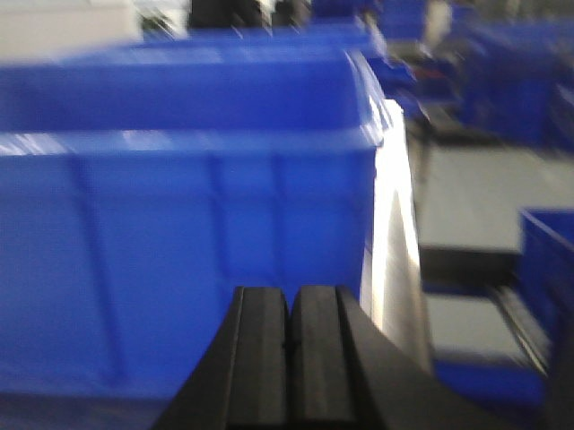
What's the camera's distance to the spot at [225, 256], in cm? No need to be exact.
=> 23 centimeters
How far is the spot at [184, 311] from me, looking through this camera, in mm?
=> 238 millimeters
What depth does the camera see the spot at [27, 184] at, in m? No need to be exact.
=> 0.21 meters
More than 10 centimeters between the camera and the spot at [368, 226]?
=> Yes
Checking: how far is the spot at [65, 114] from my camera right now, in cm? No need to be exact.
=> 52 centimeters
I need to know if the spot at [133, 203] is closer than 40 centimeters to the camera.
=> Yes
